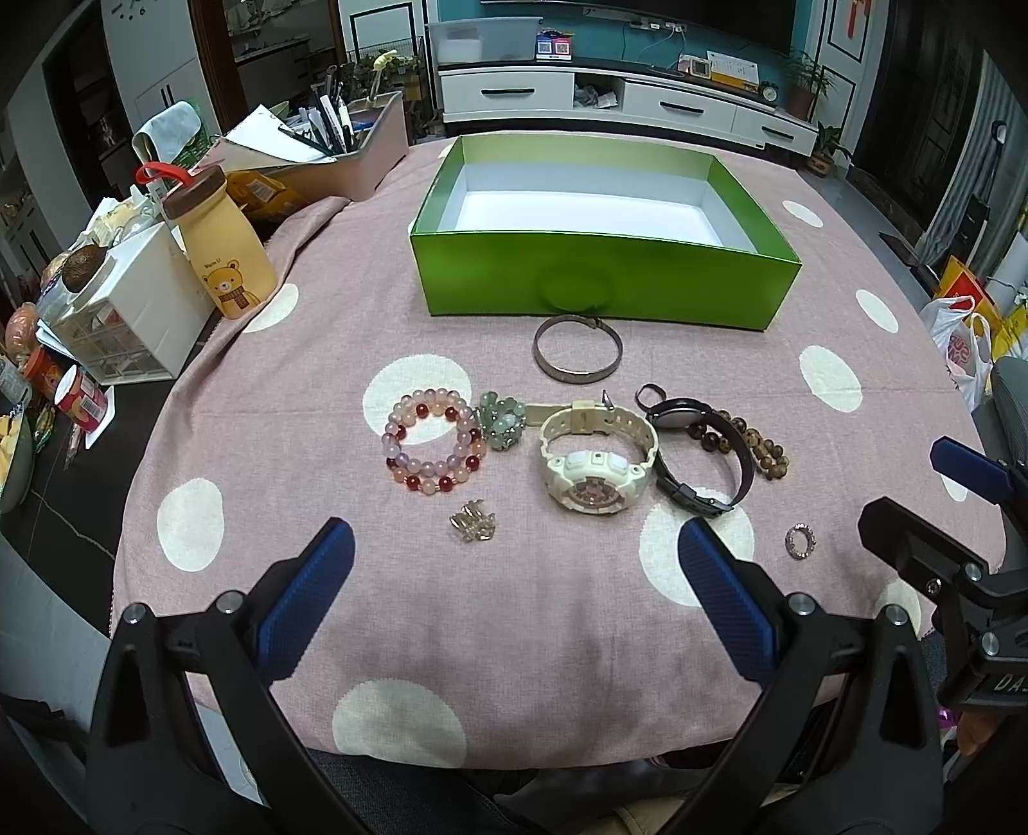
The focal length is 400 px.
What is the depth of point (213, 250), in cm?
24.3
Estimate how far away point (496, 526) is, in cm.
20.3
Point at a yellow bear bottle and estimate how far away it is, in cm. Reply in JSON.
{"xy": [221, 246], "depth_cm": 24.7}
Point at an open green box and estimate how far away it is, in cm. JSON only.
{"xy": [603, 273], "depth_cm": 24.6}
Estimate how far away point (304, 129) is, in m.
0.348
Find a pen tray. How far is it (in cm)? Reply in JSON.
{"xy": [360, 151], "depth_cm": 35.4}
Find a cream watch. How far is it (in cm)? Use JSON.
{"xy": [593, 465], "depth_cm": 17.8}
